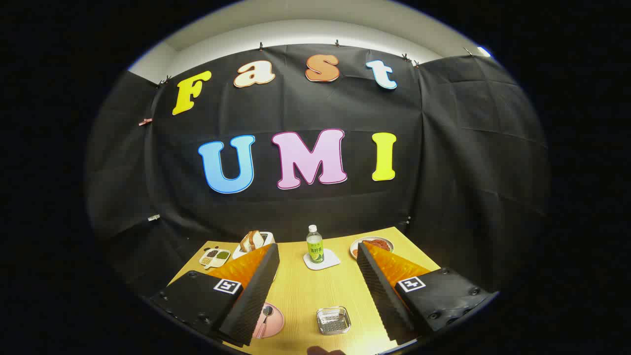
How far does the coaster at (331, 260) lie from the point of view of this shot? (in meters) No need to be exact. Maybe 0.61 meters.
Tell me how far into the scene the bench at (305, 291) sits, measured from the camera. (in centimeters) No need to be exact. Approximately 45 centimeters.
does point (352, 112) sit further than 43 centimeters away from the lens Yes
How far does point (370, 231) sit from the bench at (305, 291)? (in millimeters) Just about 575 millimeters.
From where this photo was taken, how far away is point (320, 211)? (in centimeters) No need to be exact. Around 82 centimeters.
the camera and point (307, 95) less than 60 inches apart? Yes
